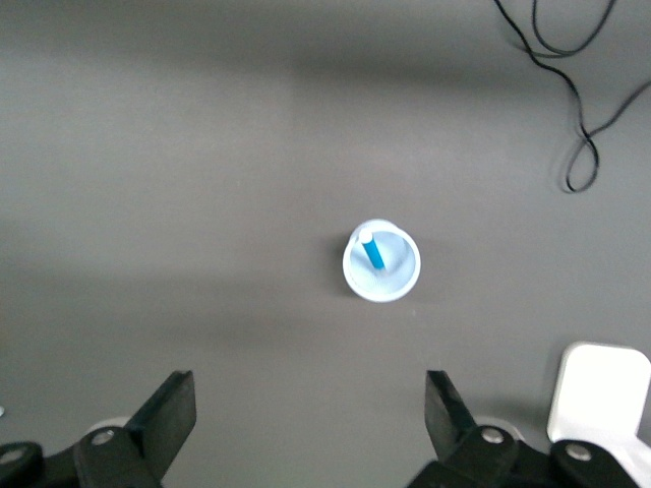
[request] Which sits in front relative to the camera, the point at [558, 276] or the blue marker at [374, 252]?
[reply] the blue marker at [374, 252]
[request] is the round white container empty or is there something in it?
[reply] it has a blue and white object in it.
[request] Find the real distance, not the image one, between the spot at [601, 391] and the blue marker at [374, 252].
[reply] about 404 mm
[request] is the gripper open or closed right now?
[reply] the gripper is open.
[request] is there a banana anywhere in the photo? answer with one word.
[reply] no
[request] What is the depth value of the spot at [601, 391]?
[reply] about 562 mm
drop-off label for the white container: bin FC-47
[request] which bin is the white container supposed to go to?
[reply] it should go to bin FC-47.
